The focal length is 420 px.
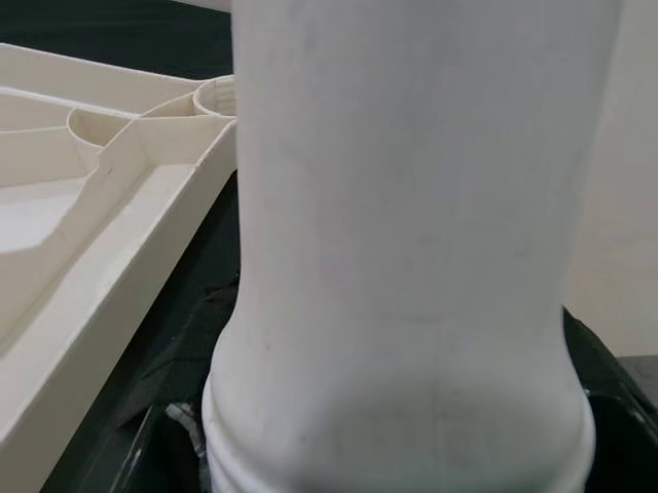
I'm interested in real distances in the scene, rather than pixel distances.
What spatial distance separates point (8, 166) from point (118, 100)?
7.8cm

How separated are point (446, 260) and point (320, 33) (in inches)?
1.32

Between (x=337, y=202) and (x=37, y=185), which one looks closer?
(x=337, y=202)

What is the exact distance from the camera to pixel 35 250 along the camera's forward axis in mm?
181

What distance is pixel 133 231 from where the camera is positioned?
20.7 cm

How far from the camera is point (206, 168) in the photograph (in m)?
0.223

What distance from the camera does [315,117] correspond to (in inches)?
2.16

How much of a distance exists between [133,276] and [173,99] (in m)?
0.143

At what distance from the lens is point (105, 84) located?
0.273 m

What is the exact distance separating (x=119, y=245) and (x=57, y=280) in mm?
30

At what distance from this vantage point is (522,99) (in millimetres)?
54

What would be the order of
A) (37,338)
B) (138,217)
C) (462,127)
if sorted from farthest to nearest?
(138,217), (37,338), (462,127)

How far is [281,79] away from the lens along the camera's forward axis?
0.056m

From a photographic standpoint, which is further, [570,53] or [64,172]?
[64,172]

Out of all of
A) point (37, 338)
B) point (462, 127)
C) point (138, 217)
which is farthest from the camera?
point (138, 217)

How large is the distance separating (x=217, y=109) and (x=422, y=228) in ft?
0.793

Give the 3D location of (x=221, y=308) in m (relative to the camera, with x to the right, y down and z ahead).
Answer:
(-0.020, 0.011, 0.076)

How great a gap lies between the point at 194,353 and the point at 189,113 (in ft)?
0.732

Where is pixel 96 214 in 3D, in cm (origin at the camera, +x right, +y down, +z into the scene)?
(-12.0, -1.7, 21.0)

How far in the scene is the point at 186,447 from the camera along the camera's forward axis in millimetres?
59

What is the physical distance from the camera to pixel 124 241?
203mm

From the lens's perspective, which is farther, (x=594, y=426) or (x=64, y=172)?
(x=64, y=172)

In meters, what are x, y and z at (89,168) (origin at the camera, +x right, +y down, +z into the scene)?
(-0.139, -0.045, 0.237)
